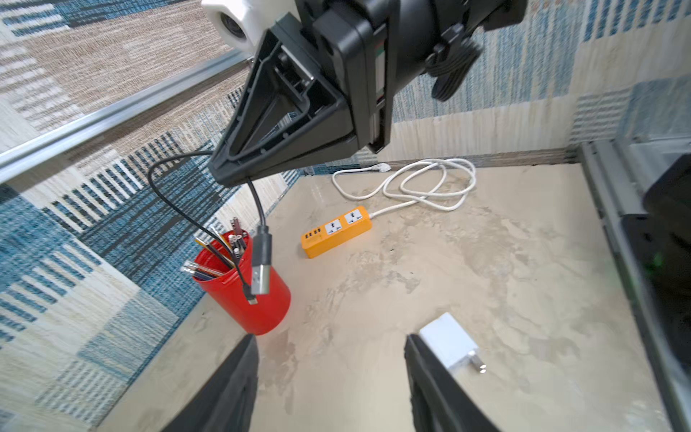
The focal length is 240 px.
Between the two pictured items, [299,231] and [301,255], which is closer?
[301,255]

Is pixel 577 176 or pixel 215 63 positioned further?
pixel 215 63

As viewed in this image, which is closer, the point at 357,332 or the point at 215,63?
the point at 357,332

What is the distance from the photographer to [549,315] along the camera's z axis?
0.307m

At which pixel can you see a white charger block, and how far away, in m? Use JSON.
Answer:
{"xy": [446, 346], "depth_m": 0.298}

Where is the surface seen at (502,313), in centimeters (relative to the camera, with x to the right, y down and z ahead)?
(22.8, 13.2, 32.8)

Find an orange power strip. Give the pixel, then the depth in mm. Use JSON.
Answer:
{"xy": [337, 231], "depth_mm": 522}

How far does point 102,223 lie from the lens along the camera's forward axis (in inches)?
17.67

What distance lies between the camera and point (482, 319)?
330mm

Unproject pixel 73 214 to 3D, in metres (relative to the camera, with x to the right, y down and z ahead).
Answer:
(-0.450, 0.008, 0.417)

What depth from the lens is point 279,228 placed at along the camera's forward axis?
2.194 ft

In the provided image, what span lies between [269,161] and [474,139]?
608 mm

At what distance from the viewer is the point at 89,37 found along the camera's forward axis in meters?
0.420

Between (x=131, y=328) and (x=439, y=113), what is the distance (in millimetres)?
803

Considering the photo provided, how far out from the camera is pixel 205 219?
0.606 m

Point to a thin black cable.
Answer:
(257,202)

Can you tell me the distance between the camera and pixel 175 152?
1.800ft

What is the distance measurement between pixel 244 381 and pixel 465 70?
165 mm

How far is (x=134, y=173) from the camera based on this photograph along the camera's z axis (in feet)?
1.597

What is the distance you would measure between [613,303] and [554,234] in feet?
0.369
